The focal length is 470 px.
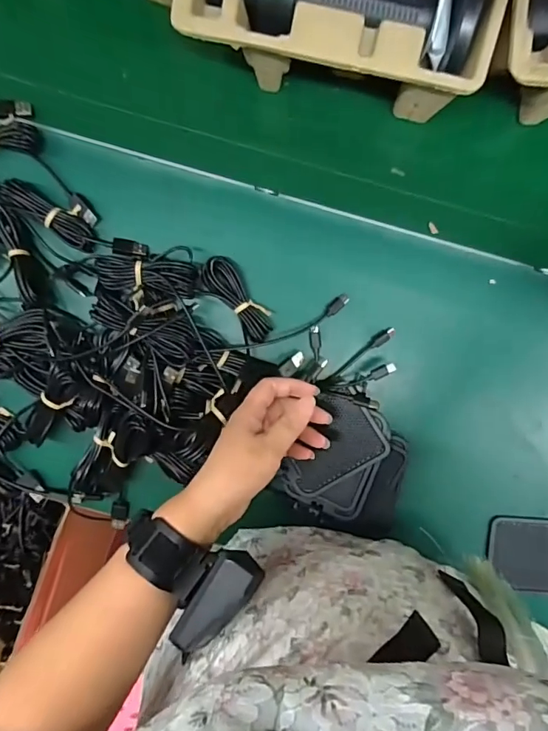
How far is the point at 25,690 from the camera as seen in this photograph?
27.9 centimetres

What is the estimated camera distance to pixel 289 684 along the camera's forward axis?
0.204 meters

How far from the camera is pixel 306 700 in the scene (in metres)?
0.196

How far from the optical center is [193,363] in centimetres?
43.2

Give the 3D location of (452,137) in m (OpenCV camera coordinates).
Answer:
(0.169, -0.216, 0.447)

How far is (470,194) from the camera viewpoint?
50.6 centimetres

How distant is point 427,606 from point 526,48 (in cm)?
39.2

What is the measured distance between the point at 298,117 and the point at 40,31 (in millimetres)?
313

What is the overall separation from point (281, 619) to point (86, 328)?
30.4cm

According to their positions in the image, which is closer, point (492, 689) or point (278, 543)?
point (492, 689)

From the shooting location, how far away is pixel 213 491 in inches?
13.10

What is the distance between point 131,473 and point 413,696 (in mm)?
349

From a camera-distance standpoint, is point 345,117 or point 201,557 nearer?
point 201,557

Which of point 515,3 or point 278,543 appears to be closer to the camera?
point 515,3

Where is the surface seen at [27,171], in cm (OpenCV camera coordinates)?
(-22.8, -18.0, 43.7)

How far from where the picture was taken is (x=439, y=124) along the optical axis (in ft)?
1.422

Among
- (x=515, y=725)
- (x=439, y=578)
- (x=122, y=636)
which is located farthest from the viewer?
(x=439, y=578)

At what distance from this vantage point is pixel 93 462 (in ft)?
1.465

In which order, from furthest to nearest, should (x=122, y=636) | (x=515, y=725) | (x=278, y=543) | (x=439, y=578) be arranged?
(x=278, y=543)
(x=439, y=578)
(x=122, y=636)
(x=515, y=725)

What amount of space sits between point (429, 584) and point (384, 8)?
425mm

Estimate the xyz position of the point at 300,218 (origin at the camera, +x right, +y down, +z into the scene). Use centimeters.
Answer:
(2.6, -14.4, 45.9)

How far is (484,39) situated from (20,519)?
0.905m

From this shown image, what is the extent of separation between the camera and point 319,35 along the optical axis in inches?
13.08
